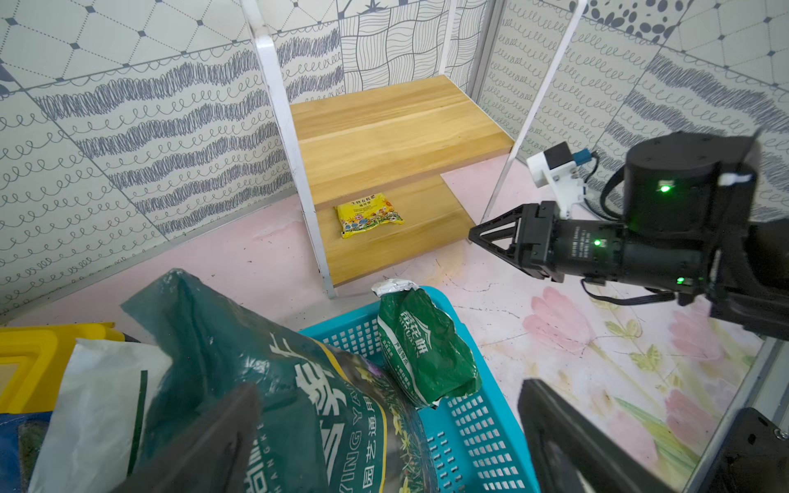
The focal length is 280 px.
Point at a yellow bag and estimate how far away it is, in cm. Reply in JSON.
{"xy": [371, 211], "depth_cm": 48.7}
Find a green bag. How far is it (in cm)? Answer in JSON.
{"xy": [428, 356], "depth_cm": 24.7}
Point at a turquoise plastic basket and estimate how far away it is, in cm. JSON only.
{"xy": [472, 428], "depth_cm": 33.3}
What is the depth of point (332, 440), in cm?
14.7
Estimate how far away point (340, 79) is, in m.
0.534
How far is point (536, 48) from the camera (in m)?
0.618
